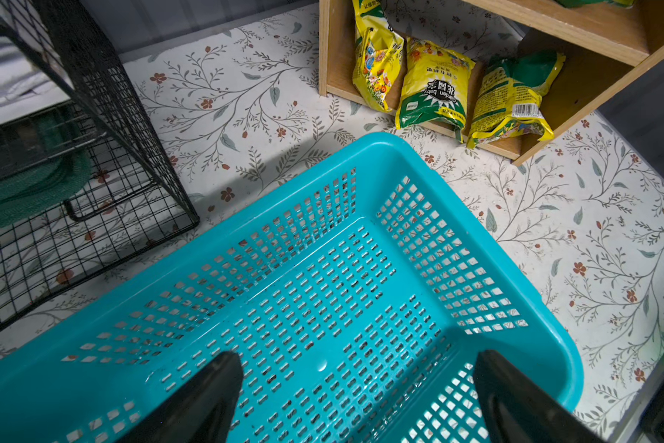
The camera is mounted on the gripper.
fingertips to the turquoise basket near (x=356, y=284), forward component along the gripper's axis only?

0.169 m or so.

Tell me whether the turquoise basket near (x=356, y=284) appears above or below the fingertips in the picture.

The turquoise basket near (x=356, y=284) appears above the fingertips in the picture.

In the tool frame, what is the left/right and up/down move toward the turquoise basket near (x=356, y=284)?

It's 0.002 m right and 0.106 m down in the gripper's frame.

